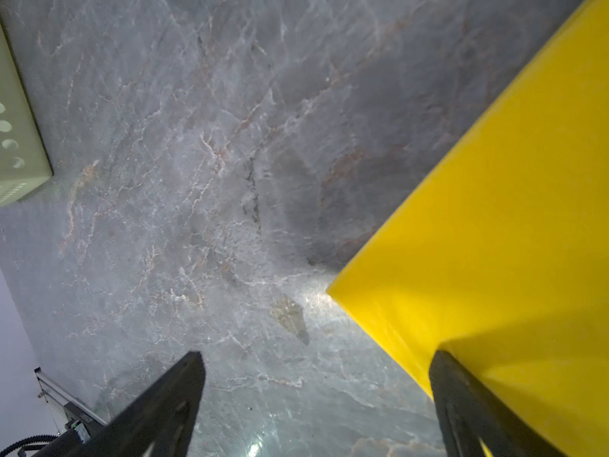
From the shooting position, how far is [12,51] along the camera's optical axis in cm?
24.2

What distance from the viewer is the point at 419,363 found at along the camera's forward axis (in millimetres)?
97

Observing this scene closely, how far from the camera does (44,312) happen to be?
0.434 metres

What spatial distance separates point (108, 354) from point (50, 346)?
0.276m

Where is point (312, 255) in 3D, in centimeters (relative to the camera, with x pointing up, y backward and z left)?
(-1.1, -11.5, -0.4)

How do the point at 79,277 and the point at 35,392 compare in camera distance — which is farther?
the point at 35,392

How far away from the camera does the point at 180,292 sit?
18.5 centimetres

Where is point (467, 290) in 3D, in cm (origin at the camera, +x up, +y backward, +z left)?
(-1.8, -8.0, -5.2)

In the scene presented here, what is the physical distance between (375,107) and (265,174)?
5.6 cm

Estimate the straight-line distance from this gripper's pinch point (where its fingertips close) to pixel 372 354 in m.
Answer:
0.030

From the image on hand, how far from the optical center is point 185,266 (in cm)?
17.4

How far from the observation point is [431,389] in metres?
0.100

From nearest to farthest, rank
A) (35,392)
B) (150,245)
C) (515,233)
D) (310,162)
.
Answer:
(515,233)
(310,162)
(150,245)
(35,392)

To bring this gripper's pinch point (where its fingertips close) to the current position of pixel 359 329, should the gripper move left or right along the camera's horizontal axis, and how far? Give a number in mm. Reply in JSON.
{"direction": "right", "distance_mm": 21}

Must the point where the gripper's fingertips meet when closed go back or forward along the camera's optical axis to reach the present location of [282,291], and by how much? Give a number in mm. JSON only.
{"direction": "forward", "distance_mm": 35}

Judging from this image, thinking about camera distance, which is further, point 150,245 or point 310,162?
point 150,245

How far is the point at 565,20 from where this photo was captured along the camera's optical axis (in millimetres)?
57

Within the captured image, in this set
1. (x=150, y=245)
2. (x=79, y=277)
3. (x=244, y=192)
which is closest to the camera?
(x=244, y=192)

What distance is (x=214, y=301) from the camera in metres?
0.165

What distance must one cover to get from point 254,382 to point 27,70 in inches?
12.34

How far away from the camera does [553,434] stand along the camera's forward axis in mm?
77

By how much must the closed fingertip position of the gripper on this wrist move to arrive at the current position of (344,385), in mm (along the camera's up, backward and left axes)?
(-22, -29, -16)

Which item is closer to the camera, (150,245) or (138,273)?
(150,245)

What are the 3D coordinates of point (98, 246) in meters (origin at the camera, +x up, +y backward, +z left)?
(-0.015, -0.246, 0.188)

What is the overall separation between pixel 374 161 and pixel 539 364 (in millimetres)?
76

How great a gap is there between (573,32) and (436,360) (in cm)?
9.5

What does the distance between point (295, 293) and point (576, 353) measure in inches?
3.89
